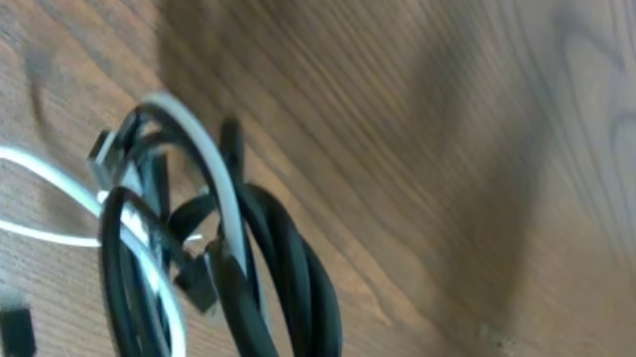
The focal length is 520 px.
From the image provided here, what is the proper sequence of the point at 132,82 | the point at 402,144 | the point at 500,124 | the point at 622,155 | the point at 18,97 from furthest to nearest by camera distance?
the point at 622,155
the point at 500,124
the point at 402,144
the point at 132,82
the point at 18,97

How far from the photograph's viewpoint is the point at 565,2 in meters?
0.365

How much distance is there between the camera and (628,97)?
0.450 m

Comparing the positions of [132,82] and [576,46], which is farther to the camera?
[576,46]

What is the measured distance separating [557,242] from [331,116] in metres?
0.290

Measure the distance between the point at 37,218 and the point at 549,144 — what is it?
36.2 centimetres

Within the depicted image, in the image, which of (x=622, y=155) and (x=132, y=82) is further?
(x=622, y=155)

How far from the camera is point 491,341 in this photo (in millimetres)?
461

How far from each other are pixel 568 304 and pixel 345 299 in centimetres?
30.1

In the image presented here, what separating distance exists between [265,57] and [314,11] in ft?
0.114

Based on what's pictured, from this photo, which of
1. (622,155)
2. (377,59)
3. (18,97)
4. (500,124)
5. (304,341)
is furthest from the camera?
(622,155)

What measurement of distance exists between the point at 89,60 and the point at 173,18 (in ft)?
0.132

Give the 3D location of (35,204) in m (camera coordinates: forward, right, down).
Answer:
(0.221, -0.122, 0.011)

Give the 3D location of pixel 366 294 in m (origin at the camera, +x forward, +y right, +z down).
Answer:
(0.350, 0.033, 0.080)

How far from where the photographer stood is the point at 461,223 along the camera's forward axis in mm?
381

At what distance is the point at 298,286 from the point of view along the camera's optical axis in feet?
0.305

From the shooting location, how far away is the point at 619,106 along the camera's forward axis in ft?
1.470

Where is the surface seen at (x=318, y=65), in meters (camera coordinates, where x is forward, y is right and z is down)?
(0.275, 0.000, -0.059)

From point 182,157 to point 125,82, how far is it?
0.042 m

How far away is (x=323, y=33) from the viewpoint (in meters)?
0.271

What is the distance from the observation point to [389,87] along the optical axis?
30.5 cm

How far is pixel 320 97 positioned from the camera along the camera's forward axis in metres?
0.282

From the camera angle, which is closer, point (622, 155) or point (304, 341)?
point (304, 341)
